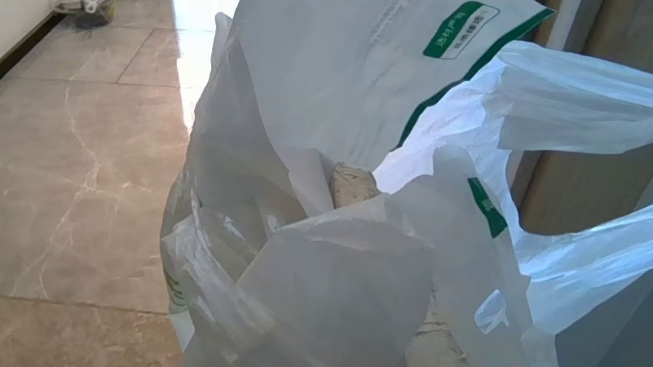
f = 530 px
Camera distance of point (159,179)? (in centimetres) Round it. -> 125 cm
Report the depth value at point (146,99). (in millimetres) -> 1524 mm
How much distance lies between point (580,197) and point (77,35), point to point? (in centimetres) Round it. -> 185 cm
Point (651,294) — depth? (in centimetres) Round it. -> 48 cm
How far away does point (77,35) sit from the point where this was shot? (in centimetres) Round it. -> 183 cm
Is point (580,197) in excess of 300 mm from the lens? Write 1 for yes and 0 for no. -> 1
